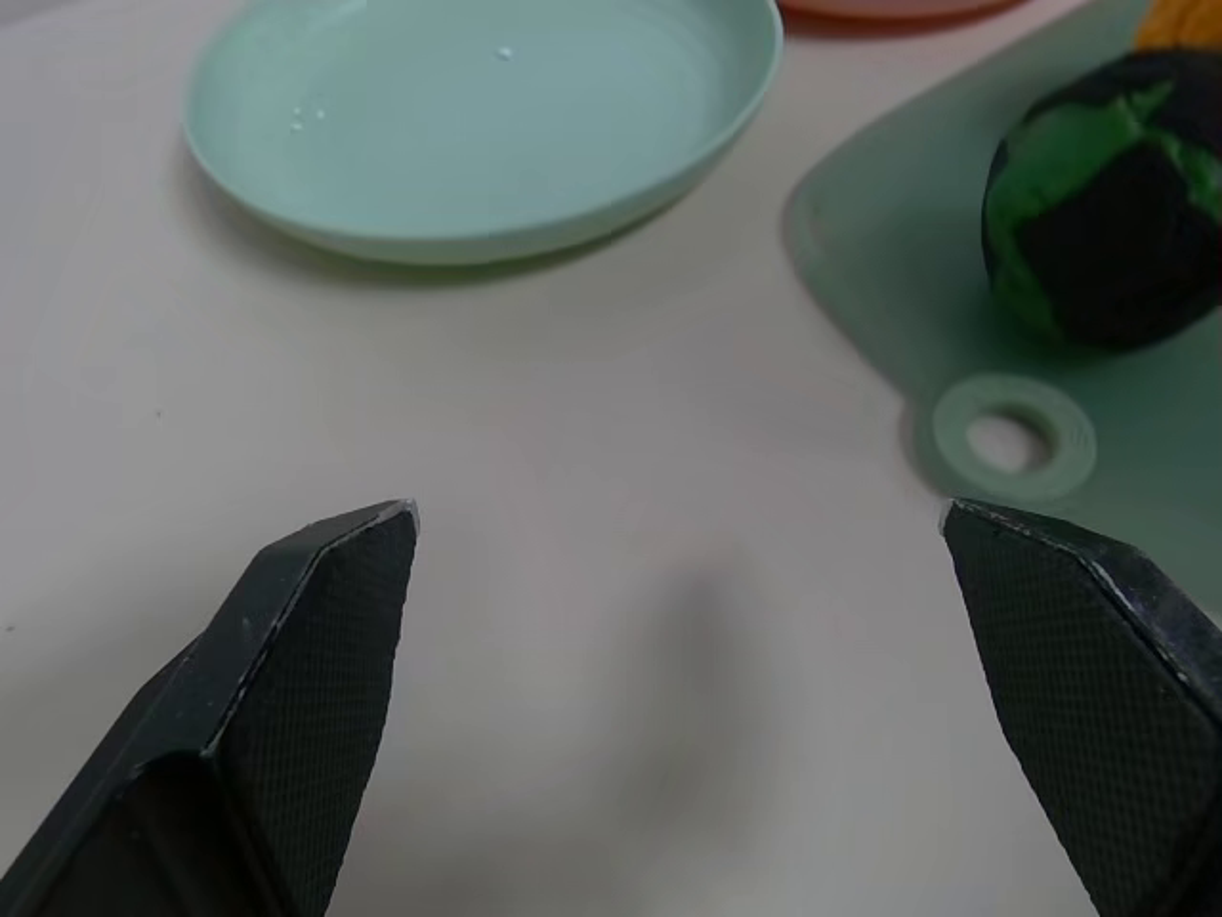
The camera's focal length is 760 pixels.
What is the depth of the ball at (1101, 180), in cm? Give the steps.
Physical size ~ 5.8 cm
Edge pixels: (1101, 65), (1101, 348)
Size in pixels = 348 - 65 = 283 px
Distance = focal length * physical size / size in pixels = 760 * 5.8 / 283 = 15.6 cm
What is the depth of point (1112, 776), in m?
0.07
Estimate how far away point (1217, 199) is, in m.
0.14
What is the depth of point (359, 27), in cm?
29.1
